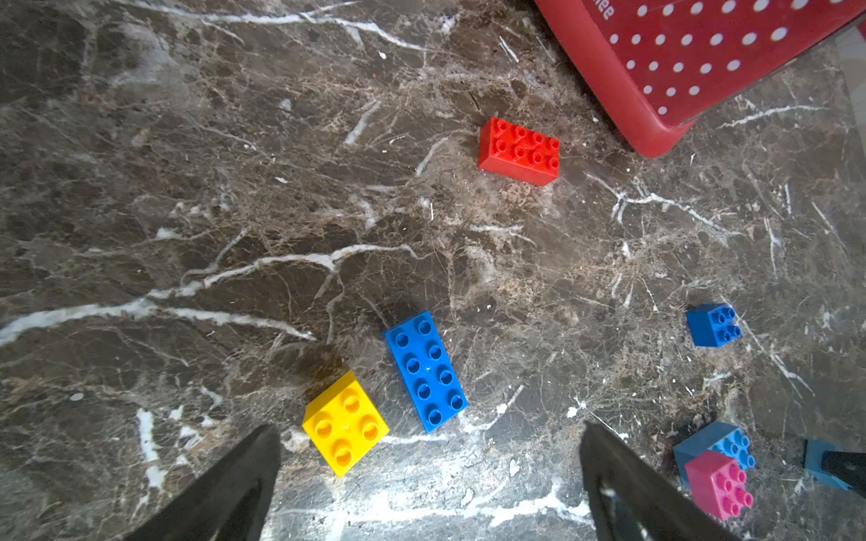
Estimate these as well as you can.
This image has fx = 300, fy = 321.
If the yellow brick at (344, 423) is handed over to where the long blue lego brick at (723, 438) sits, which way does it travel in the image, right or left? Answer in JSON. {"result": "right"}
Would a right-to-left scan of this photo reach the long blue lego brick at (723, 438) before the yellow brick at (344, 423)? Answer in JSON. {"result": "yes"}
